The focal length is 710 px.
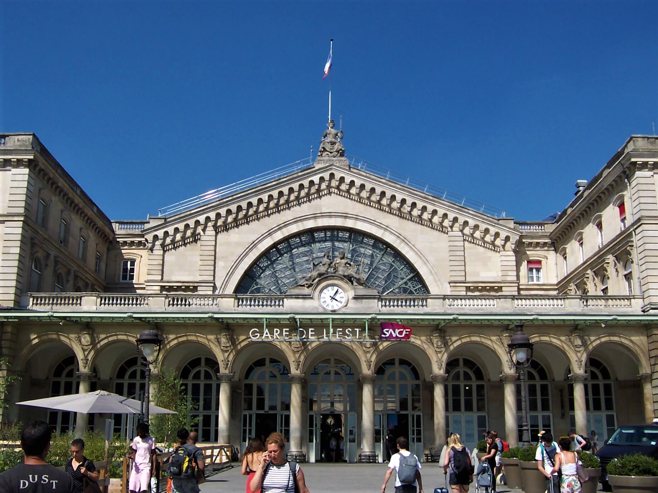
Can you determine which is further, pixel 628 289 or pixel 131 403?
pixel 628 289

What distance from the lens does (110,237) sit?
46.2 meters

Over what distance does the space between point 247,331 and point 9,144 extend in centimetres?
1515

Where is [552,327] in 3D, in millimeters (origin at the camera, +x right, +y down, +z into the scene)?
(11058, 4024, 35185)

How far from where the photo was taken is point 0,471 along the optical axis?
46.5 feet

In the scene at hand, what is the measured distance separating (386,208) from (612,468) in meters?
26.2

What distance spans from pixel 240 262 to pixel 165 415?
12.3 meters

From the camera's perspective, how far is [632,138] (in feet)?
113

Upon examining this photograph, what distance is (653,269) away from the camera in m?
33.5

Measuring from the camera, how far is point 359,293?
35.8 m

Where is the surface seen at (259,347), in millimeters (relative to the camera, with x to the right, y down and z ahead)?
(-3597, 5256, 37001)

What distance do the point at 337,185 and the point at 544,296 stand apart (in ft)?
45.3

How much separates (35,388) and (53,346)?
9.24 ft

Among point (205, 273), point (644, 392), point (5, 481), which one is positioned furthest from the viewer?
point (205, 273)

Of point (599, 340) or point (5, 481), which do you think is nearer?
point (5, 481)

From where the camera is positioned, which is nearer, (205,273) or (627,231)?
(627,231)

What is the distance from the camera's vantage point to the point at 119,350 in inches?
1534

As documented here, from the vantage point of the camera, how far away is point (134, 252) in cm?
4647

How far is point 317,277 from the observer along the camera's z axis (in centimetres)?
3750

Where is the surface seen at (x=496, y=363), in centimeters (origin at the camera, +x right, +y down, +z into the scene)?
(901, 627, 3815)

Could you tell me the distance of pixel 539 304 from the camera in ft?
118

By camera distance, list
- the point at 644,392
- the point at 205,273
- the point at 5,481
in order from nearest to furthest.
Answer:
the point at 5,481 < the point at 644,392 < the point at 205,273

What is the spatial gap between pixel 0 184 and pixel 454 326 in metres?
23.6
